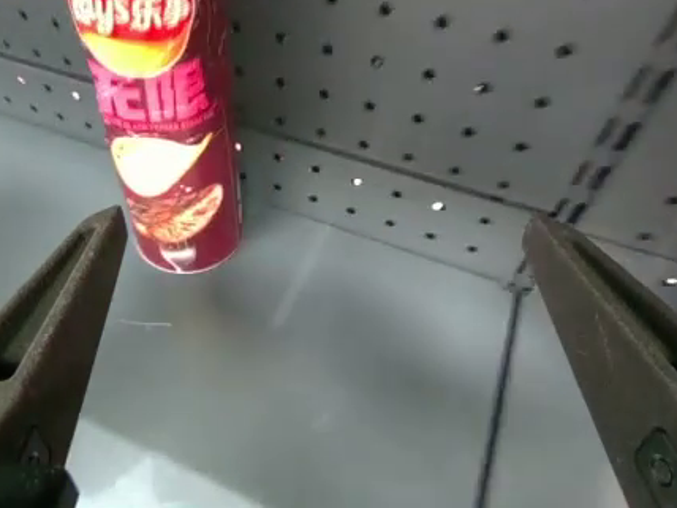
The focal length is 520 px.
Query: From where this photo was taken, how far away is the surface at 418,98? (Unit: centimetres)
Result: approximately 25.5 centimetres
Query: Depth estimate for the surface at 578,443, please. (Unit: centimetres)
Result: approximately 27.9 centimetres
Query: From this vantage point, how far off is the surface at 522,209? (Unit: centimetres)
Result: approximately 28.4 centimetres
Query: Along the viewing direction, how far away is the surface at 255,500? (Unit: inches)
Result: approximately 9.6 inches
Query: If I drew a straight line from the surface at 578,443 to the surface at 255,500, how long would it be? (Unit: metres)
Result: approximately 0.167 metres
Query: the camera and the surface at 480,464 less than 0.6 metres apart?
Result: yes
